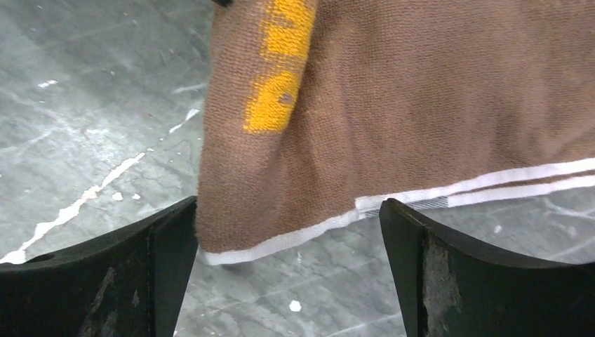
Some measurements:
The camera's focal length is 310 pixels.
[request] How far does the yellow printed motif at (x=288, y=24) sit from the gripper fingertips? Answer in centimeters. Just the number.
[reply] 8
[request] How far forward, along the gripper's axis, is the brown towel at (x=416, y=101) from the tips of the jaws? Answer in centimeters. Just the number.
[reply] 4
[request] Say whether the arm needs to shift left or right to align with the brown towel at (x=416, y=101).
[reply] right
